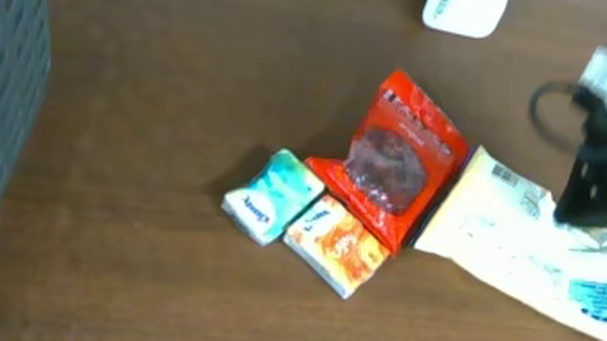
Judging by the image, how wide do you think the small teal packet at pixel (x=286, y=186) is? Tell me briefly.

0.047 metres, roughly.

length the small teal packet at pixel (x=286, y=186) please
Tell me briefly.

0.075 metres, roughly.

Not the pixel distance, the real one: how far is the small teal packet at pixel (x=286, y=186) from the red bag at pixel (x=407, y=148)? Tell me briefly.

0.121 metres

